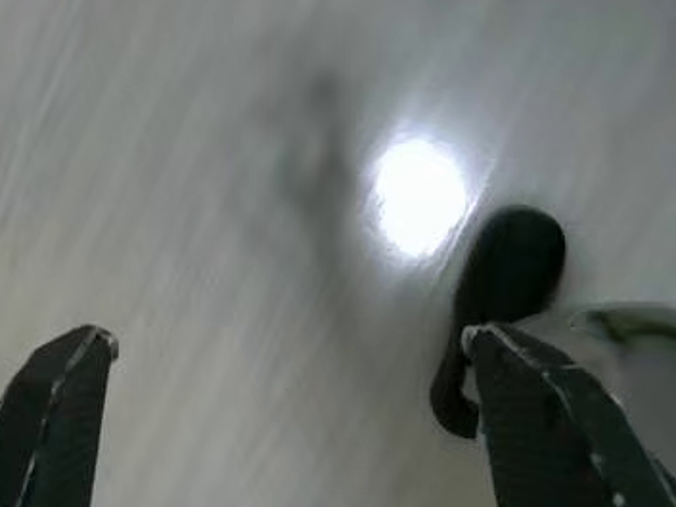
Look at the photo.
Euclidean the surface at (119, 240)–the surface at (495, 368): 56.3 centimetres
the surface at (110, 77) depth: 61.9 centimetres
spatial distance the surface at (232, 268) to the surface at (159, 219): 7.3 centimetres
camera depth of the surface at (328, 333): 62.9 centimetres
the surface at (20, 429) or the surface at (232, 268) farther away: the surface at (232, 268)
the surface at (119, 240) depth (from camera): 63.3 centimetres
the surface at (495, 368) depth estimate: 10.9 centimetres
range to the surface at (159, 219): 62.9 centimetres
